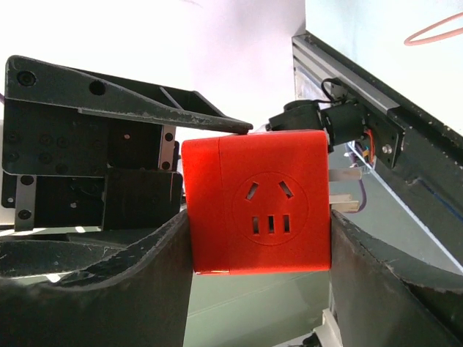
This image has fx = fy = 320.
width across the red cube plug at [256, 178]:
5.7 centimetres.
